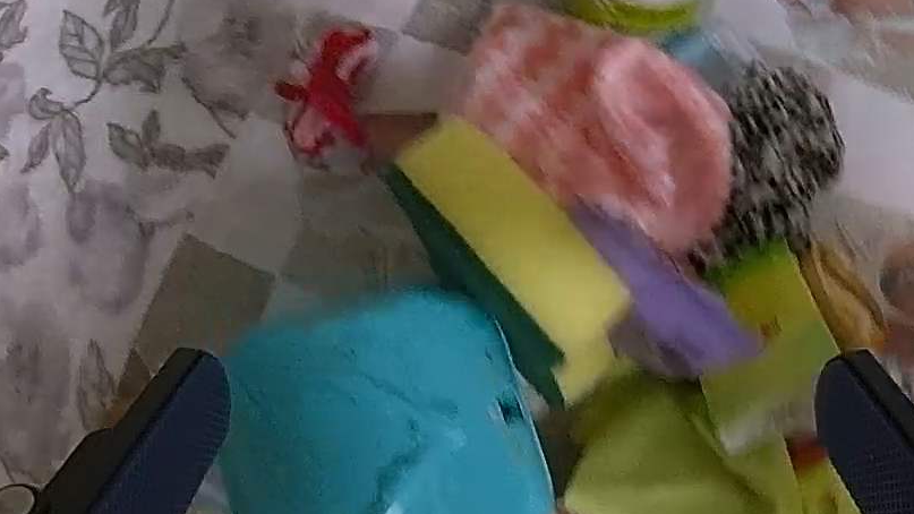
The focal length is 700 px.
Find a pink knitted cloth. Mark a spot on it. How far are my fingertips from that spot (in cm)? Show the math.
Where the fingertips would meet: pixel (516, 337), depth ≈ 13.1 cm
Pink knitted cloth: pixel (600, 103), depth ≈ 21.1 cm
Ahead = object depth - fingertip depth = 21.1 - 13.1 = 8.0 cm
Right of the fingertips ≈ 2.6 cm
Down from the fingertips ≈ -5.1 cm
Total distance = √(ahead² + right² + down²) = √(8.0² + 2.6² + (-5.1)²) = 9.8 cm
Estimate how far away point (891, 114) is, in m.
0.305
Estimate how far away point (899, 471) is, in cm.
7.7
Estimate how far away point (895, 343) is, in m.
0.262
